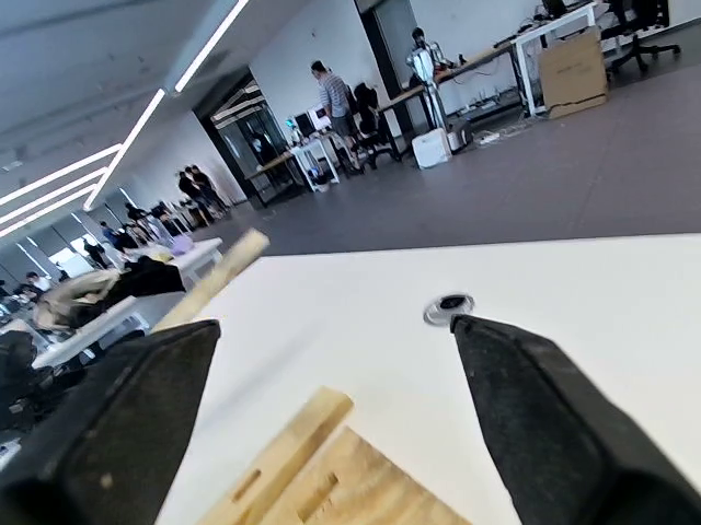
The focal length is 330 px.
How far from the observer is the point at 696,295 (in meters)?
0.24

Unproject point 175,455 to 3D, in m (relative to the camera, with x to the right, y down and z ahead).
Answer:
(-0.037, 0.036, 0.074)

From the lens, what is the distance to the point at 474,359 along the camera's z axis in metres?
0.09

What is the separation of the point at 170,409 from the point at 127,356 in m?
0.01

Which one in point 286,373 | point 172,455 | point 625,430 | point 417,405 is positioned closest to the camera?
point 625,430

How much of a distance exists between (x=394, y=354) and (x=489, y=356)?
10.11 inches

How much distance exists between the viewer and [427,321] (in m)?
0.35

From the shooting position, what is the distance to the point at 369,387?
1.020 ft

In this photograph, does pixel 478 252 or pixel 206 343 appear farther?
pixel 478 252

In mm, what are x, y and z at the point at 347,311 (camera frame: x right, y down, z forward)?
(5, 25, 433)

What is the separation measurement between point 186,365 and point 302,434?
19.9 centimetres

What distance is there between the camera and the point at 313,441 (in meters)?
0.25

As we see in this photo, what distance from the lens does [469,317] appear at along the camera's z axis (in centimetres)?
9.1

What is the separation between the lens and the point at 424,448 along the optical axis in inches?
9.54

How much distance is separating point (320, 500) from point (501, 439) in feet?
0.54

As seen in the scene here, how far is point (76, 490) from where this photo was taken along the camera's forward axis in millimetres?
50

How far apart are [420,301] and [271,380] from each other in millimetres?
197

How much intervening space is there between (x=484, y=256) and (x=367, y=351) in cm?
17.7

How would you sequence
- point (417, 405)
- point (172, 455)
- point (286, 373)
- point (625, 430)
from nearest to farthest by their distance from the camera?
point (625, 430) < point (172, 455) < point (417, 405) < point (286, 373)

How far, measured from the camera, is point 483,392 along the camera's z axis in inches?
3.30

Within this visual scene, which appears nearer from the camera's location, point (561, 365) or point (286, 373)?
point (561, 365)

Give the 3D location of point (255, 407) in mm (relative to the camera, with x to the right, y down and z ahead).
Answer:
(-97, 127, 367)

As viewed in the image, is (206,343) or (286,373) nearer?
(206,343)
